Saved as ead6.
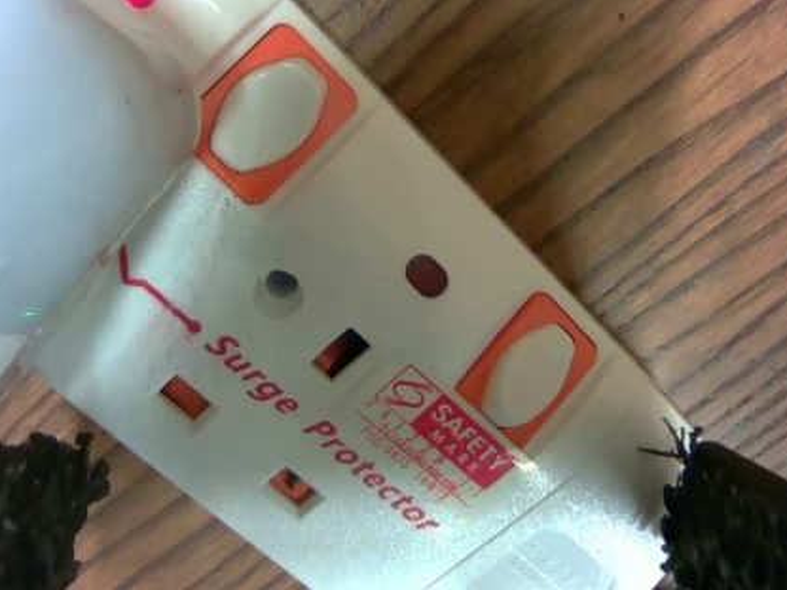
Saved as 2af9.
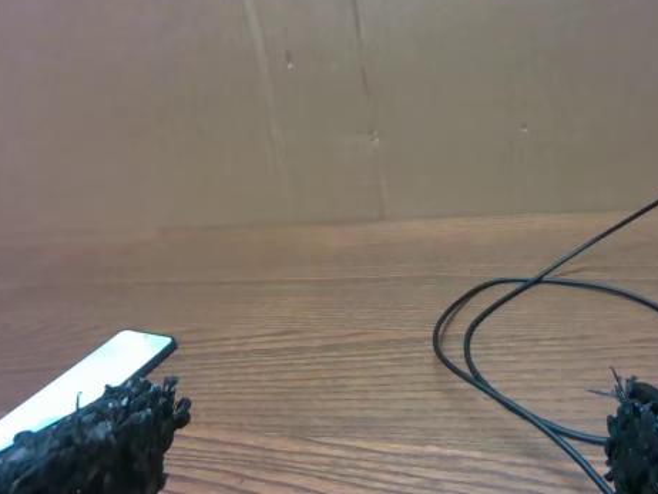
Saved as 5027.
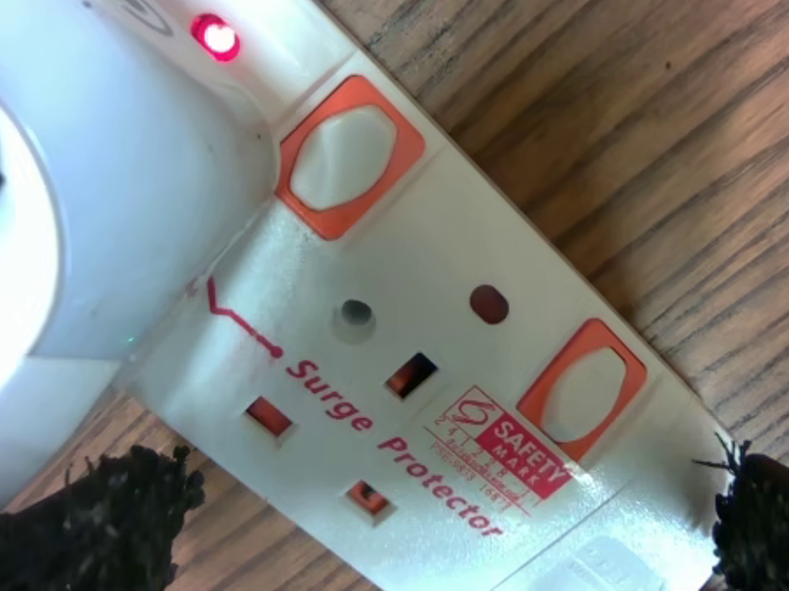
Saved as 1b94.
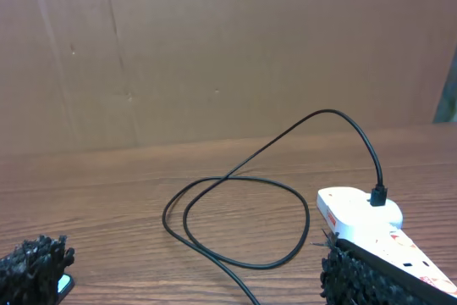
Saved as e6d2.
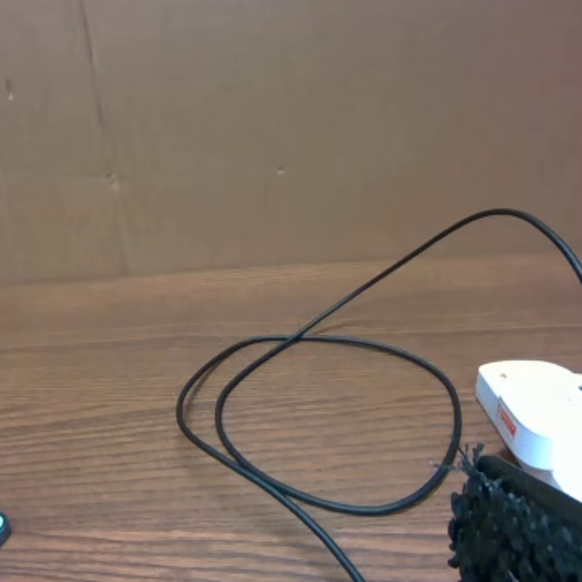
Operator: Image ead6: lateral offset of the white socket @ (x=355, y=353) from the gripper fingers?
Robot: 0.4 cm left, roughly.
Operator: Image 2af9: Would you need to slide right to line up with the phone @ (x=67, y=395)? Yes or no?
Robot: No.
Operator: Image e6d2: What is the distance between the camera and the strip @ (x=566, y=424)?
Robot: Around 27.4 cm.
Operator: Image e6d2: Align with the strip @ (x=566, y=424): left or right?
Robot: Going by the photo, right.
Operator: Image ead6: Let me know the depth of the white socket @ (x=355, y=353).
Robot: Looks like 9.0 cm.
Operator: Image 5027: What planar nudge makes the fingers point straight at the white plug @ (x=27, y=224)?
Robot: The move is 3.6 cm left and 5.5 cm up.
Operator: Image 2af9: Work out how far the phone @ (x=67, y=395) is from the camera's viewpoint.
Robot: It's roughly 38.3 cm from the lens.
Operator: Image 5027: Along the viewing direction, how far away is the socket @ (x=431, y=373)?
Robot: About 9.0 cm from the camera.
